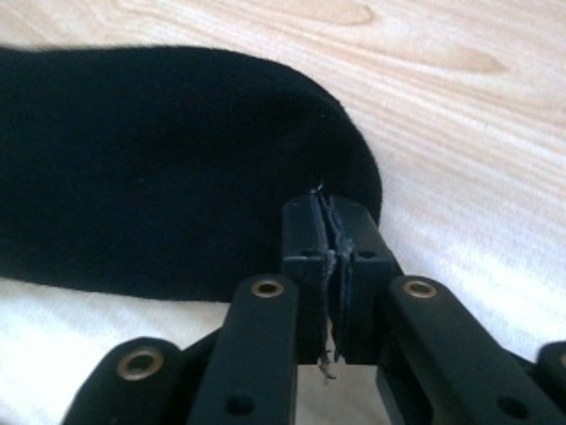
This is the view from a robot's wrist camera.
(1) How do the point at (358,89) and the point at (308,293) compare, which is closer to the camera?
Solution: the point at (308,293)
(2) How do the point at (66,385) and the point at (76,41) compare, which is closer to the camera?
Solution: the point at (66,385)
(3) How do the point at (105,126) and the point at (381,386) compare, which is closer to the camera?
Solution: the point at (381,386)
(4) 86mm — is the point at (135,121) closer than that to the camera?
Solution: no
(5) Give an estimate of the distance between the point at (105,126) and the point at (358,89).
Solution: 86mm
(6) Between the point at (308,293) and the point at (381,386), what's the distance?
Solution: 24mm
